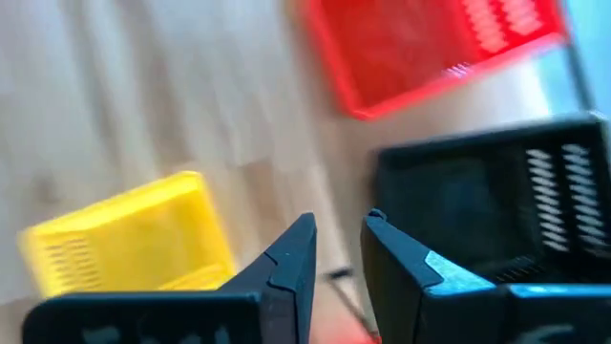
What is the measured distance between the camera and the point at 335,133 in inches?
14.86

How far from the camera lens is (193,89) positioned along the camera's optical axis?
0.350m

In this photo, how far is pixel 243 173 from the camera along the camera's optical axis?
0.356m

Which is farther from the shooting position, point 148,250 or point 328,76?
point 328,76

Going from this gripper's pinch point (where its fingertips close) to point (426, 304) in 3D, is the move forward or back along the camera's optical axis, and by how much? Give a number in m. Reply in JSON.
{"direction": "back", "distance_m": 0.050}

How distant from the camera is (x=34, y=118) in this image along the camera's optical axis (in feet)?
1.050

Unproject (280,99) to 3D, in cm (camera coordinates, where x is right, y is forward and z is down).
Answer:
(-3.6, 36.7, -8.7)

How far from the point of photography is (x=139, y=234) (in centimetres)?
33.2

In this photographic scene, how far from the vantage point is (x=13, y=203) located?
1.027ft

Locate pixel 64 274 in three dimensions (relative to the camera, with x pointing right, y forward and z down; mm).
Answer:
(-256, 317, 106)

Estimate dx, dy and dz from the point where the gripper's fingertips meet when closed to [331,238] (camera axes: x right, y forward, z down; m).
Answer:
(0.015, 0.262, 0.060)

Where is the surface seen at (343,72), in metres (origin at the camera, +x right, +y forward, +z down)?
(0.040, 0.377, -0.123)

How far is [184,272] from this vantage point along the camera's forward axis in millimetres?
339

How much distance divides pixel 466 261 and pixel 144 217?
375mm

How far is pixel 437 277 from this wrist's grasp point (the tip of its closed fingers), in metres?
0.049

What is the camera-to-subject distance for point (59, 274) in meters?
0.317

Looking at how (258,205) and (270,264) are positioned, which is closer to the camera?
(270,264)

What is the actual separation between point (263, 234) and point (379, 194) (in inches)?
5.84

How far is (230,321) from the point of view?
3.5 cm

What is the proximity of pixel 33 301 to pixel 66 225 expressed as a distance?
81mm

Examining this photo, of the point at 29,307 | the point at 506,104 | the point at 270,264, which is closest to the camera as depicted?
the point at 270,264

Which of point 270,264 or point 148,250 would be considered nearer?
point 270,264

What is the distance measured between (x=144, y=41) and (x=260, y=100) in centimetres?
14.3

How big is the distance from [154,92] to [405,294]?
1.166 feet

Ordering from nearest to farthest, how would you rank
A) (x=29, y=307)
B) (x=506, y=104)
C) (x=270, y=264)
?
(x=270, y=264) → (x=29, y=307) → (x=506, y=104)

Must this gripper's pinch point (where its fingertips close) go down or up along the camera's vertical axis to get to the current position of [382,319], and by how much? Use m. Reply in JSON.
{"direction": "down", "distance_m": 0.022}

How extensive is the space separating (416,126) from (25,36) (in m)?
0.451
